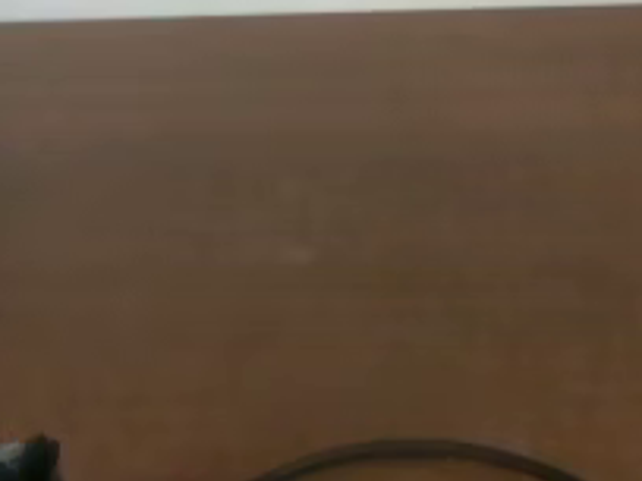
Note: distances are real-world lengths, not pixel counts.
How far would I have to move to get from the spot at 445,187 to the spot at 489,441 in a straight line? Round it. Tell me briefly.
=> roughly 6 inches
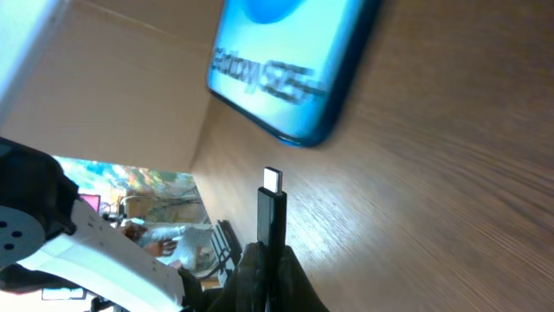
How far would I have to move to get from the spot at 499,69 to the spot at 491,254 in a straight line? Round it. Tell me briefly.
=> roughly 6 inches
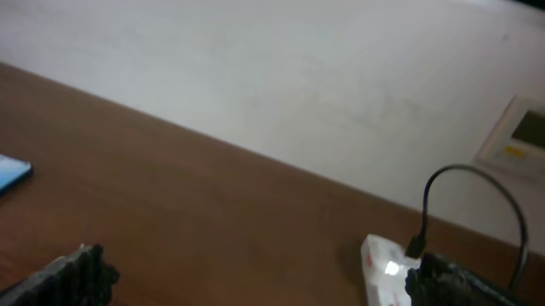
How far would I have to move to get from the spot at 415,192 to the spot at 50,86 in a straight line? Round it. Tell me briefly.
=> roughly 29 inches
